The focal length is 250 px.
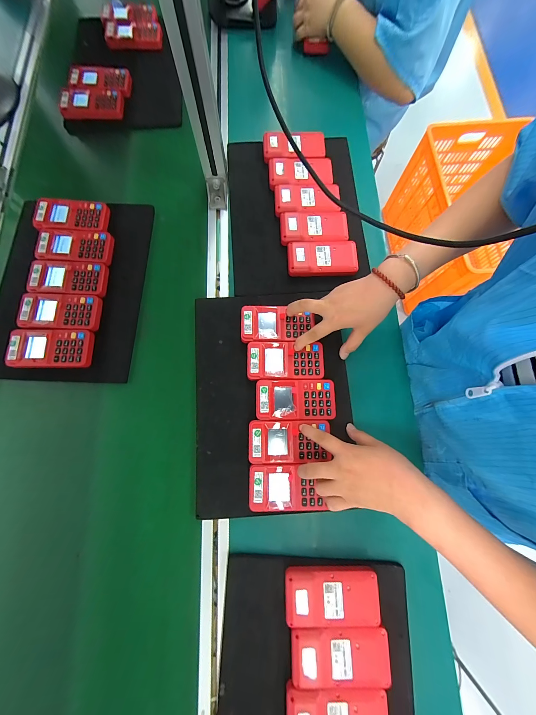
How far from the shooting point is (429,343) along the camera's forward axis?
1.136 feet

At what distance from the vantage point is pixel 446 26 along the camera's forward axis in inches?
17.28

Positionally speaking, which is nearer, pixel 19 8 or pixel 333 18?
pixel 333 18

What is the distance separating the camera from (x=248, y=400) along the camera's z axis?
1.320 ft

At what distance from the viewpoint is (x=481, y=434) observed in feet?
0.835

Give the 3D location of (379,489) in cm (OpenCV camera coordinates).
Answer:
(12.6, 14.9, 28.0)

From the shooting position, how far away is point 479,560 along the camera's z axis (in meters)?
0.222

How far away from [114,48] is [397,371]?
36.55 inches

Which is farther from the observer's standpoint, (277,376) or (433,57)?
(433,57)

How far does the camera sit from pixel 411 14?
42.9 cm

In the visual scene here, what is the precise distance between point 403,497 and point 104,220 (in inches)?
24.66

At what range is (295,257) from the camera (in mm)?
433

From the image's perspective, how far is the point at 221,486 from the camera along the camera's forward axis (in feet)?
1.230

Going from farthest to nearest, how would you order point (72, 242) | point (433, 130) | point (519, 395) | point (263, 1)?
point (433, 130) > point (263, 1) > point (72, 242) > point (519, 395)

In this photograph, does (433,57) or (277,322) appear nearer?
(277,322)

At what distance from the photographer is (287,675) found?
0.317 m

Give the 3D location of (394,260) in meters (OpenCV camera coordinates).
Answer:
(0.164, -0.125, 0.321)

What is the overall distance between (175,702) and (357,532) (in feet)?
1.051

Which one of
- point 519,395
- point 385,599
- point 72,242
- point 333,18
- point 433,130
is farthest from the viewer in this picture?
point 433,130

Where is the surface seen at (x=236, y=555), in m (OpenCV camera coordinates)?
(-0.046, 0.286, 0.358)

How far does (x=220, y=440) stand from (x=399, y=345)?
33.6 cm

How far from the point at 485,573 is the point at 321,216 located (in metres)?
0.516

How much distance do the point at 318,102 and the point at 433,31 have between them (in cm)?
25.6
